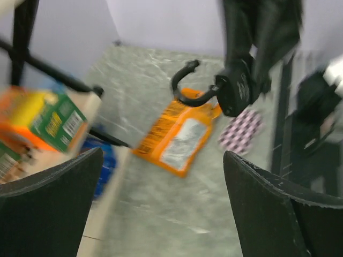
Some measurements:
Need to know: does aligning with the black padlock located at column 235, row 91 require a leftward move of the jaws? nope
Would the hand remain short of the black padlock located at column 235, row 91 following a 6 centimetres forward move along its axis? yep
